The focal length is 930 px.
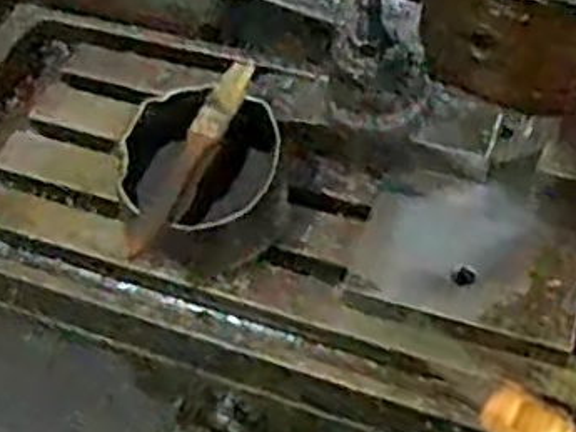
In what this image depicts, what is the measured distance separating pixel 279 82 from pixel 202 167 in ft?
0.319

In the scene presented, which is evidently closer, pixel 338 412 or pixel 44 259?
pixel 338 412

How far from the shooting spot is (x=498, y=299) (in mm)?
536

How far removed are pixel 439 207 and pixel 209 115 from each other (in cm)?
15.2

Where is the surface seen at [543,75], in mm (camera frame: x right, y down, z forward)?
(124, -68, 457)

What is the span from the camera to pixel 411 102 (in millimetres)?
568

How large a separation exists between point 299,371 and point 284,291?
0.197 feet

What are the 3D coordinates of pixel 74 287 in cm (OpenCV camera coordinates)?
(-13.8, 4.6, 59.6)

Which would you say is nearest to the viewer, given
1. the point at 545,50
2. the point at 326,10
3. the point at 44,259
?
the point at 545,50

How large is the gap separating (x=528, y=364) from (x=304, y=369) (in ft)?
0.404

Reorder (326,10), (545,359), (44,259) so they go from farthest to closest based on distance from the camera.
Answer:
1. (326,10)
2. (44,259)
3. (545,359)

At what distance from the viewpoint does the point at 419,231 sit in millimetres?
566

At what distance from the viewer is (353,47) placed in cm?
55.3

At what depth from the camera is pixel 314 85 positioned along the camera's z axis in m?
0.617

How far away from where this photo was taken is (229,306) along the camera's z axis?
561mm

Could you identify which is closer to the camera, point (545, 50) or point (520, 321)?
point (545, 50)

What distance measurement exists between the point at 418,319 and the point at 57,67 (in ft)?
1.228

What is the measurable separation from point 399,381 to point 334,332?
49mm

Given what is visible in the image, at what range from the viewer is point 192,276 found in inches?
22.22

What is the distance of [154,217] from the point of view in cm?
54.0

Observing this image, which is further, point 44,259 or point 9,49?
point 9,49

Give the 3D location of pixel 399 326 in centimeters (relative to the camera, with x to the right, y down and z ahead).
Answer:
(6.4, 6.3, 54.3)

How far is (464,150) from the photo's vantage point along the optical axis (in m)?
0.577
